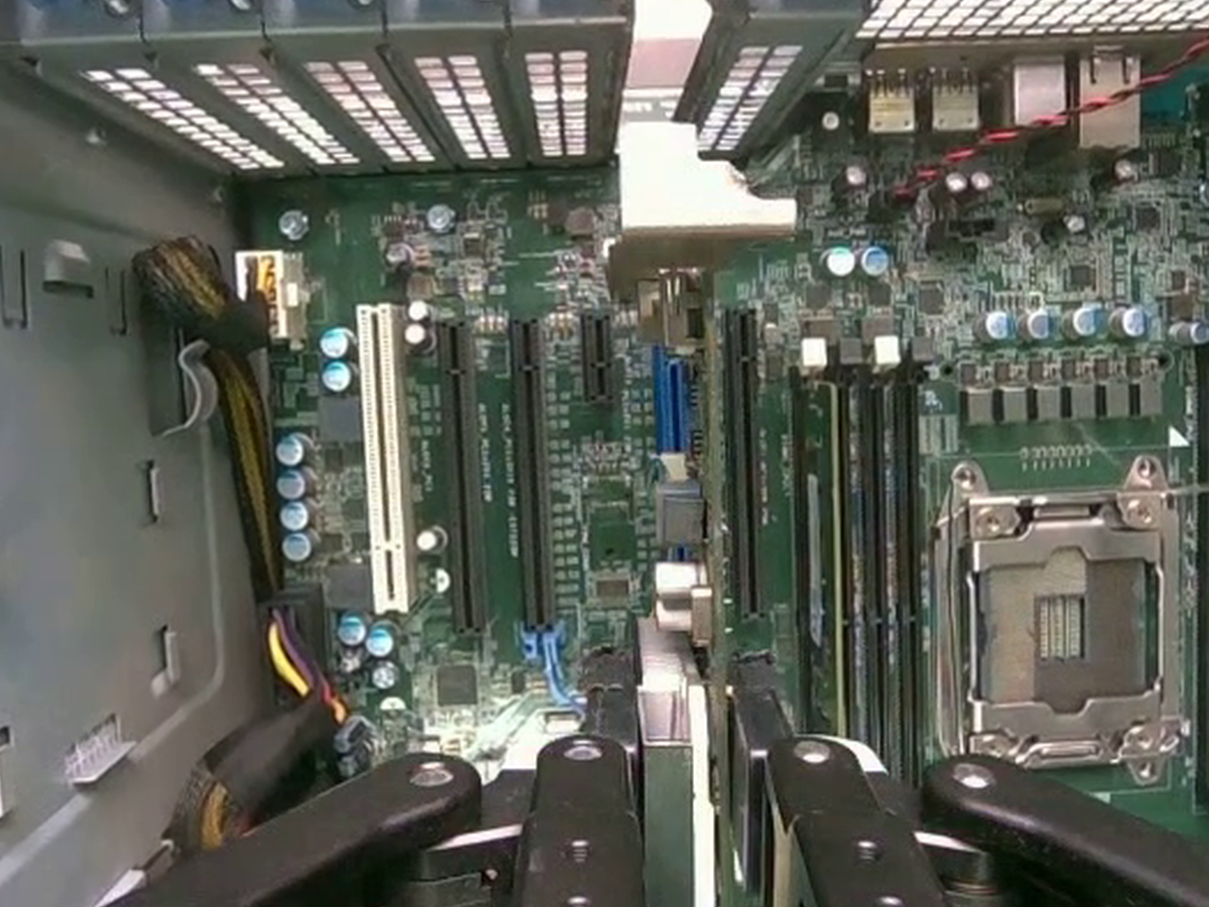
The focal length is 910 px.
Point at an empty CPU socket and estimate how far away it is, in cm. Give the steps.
Position in the image: (1069, 629)
Endpoints: (1056, 491), (1062, 764)
Apparent size = sqrt((1062 - 1056)^2 + (764 - 491)^2) = 273 px
True size ≈ 8.4 cm
Depth = focal length * true size / apparent size = 910 * 8.4 / 273 = 28.0 cm
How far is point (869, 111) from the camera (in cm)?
24.9
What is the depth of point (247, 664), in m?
0.251
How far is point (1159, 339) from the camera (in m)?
0.270
